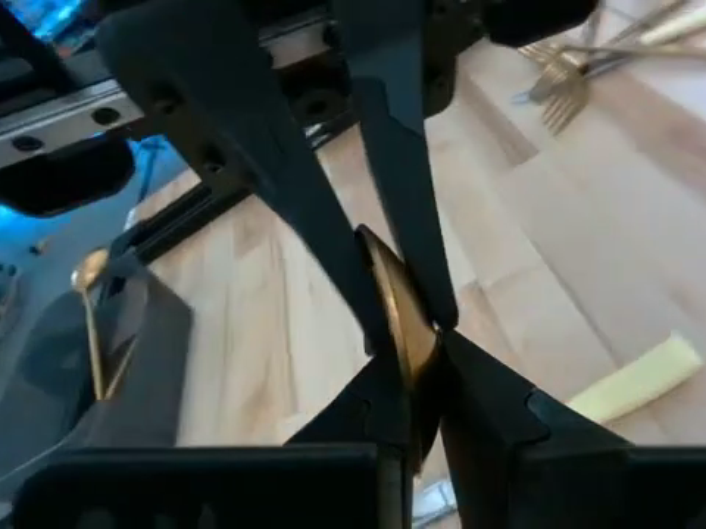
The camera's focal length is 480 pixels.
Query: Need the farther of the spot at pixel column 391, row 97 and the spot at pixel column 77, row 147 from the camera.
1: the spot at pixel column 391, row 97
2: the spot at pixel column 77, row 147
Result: 2: the spot at pixel column 77, row 147
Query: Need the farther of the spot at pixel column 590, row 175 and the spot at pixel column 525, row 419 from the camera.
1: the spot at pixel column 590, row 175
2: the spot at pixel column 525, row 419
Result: 1: the spot at pixel column 590, row 175
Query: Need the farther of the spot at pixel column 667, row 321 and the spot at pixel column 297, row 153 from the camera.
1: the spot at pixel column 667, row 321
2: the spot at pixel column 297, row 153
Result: 1: the spot at pixel column 667, row 321
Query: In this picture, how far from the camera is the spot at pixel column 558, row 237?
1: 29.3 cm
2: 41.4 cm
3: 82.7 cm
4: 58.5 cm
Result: 1: 29.3 cm
